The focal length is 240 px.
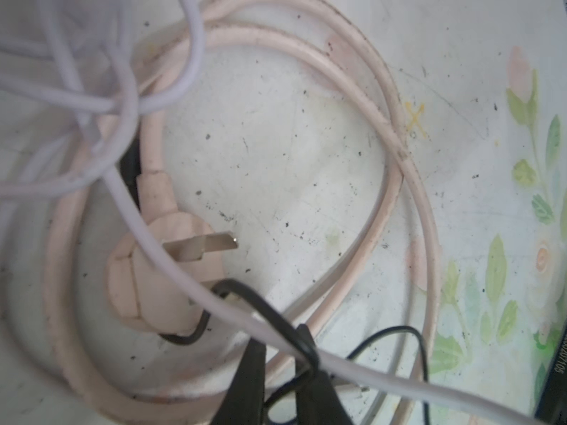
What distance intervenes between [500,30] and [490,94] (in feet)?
0.171

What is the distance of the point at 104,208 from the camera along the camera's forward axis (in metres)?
0.088

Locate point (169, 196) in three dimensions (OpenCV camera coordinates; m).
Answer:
(-0.040, -0.005, 0.083)

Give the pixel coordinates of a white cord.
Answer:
[391,381]

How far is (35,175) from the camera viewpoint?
0.257 feet

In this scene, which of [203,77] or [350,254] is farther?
[350,254]

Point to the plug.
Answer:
(157, 275)

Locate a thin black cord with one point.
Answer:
[263,307]

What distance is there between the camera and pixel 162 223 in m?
0.076

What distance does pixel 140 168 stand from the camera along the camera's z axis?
8.6cm

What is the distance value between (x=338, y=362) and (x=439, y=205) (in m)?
0.140

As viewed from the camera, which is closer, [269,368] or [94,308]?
[94,308]

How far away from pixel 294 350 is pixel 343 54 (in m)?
0.135

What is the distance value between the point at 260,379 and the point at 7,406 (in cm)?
8.7

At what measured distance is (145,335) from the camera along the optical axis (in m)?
0.096

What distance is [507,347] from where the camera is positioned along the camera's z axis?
209mm

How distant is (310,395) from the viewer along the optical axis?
0.211 feet

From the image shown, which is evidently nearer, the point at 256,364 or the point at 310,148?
the point at 256,364

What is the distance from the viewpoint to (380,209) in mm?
140

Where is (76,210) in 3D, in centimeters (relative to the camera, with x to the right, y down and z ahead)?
(-7.0, -0.1, 8.0)
